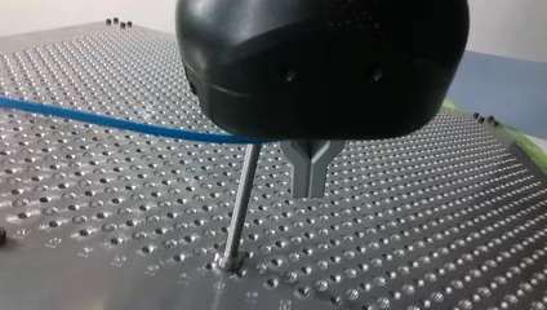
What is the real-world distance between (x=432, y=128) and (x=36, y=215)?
57.1cm

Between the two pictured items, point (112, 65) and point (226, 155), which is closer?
point (226, 155)

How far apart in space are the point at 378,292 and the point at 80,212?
203 millimetres

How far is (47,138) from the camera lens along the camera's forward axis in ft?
1.098

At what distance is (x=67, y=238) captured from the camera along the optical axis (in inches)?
9.30

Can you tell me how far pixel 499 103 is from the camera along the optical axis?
107.3 centimetres

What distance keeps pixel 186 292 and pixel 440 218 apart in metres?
0.253

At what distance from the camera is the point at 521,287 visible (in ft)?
0.978

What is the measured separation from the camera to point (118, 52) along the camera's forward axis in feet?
2.034

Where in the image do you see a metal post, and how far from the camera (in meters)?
(241,199), 0.228 meters

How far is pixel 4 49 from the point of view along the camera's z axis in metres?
0.508

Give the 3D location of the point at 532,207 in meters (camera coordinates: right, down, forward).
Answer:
(0.288, 0.045, 0.445)

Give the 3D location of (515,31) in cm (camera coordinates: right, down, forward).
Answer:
(72.4, -41.3, 119.6)

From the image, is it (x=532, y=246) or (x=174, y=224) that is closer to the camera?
(x=174, y=224)

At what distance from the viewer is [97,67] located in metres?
0.528

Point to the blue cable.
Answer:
[109, 120]

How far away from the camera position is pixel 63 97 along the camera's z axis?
1.376ft

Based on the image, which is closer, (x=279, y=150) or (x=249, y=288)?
(x=249, y=288)

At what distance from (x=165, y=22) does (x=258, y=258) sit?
1144 mm
